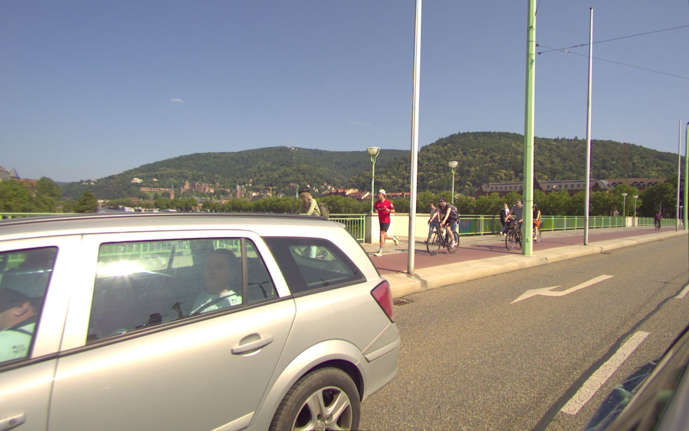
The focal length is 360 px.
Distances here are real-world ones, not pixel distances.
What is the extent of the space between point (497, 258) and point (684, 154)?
3549 cm

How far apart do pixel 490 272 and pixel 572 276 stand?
78.6 inches

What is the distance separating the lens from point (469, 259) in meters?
9.82

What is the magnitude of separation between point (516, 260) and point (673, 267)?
472 cm

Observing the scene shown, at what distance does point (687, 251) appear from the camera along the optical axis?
1490 centimetres

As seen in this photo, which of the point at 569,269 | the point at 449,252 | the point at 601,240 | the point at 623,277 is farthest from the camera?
the point at 601,240

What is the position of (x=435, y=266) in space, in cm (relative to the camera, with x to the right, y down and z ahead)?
(231, 127, 857)

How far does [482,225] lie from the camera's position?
18.7 meters

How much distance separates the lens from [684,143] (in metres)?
32.3

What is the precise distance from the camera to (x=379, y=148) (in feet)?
43.7

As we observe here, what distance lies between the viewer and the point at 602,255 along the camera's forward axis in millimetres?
12964

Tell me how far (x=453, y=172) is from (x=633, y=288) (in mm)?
10044

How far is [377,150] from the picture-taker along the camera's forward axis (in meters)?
13.2

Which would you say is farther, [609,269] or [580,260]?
[580,260]

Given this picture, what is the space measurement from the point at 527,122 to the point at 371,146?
17.0 feet

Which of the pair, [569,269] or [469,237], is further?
[469,237]

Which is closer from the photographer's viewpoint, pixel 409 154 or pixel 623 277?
pixel 409 154

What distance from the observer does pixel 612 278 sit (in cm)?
832

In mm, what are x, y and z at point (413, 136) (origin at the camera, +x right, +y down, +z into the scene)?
(1571, -1532, 7602)

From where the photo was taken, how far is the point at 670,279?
828 cm

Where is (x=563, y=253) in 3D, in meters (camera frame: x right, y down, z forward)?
(7.45, 1.35, 11.85)

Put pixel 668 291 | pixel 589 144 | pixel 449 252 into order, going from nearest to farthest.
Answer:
1. pixel 668 291
2. pixel 449 252
3. pixel 589 144

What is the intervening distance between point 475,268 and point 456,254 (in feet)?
6.95
